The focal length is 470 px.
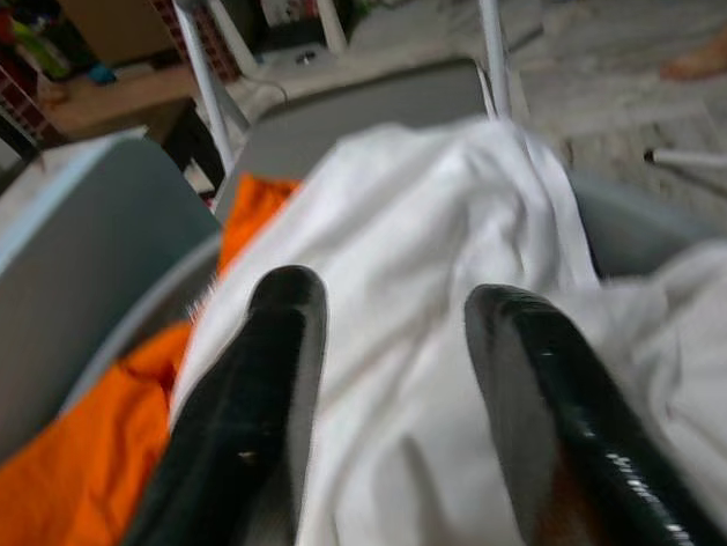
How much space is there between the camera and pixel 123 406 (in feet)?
0.698

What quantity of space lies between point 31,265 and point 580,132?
45.33 inches

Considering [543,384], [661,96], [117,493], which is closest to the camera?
[543,384]

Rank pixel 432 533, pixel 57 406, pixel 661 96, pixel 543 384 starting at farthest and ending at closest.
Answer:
pixel 661 96 → pixel 57 406 → pixel 432 533 → pixel 543 384

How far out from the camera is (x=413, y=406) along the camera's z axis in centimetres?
15.1

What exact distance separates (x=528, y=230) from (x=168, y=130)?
2.359 feet

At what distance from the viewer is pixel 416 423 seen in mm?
146

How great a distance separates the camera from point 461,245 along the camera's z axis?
199 millimetres

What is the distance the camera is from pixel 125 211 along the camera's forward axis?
0.305 metres

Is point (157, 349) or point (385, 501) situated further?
point (157, 349)

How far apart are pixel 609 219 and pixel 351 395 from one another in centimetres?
15.9

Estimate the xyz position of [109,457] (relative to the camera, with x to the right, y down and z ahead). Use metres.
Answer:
(-0.110, 0.080, 0.199)

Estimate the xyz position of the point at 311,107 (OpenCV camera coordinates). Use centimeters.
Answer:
(-8.4, -26.6, 74.3)

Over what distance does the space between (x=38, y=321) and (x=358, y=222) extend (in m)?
0.178

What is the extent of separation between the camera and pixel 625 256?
9.08 inches

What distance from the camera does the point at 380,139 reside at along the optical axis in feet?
0.856

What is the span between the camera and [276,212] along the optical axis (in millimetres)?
254

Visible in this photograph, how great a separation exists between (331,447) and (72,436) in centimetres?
13.1

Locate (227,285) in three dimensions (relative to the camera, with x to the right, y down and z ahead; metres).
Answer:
(-0.062, 0.006, 0.211)

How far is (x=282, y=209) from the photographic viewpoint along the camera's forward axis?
9.34 inches

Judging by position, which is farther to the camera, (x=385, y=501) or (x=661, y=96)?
(x=661, y=96)

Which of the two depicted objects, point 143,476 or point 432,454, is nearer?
point 432,454

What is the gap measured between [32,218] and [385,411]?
234mm
